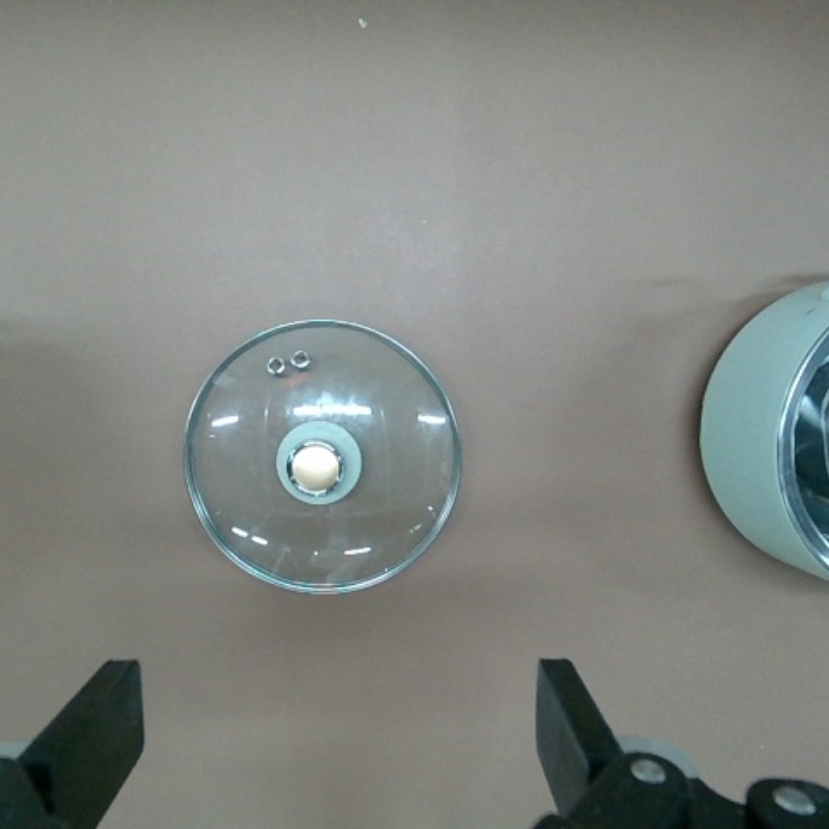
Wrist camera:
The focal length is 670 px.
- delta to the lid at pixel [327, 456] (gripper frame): 0.034 meters to the left, 0.003 meters up, 0.363 meters forward
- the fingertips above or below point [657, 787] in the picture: above
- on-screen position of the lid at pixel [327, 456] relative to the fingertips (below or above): above
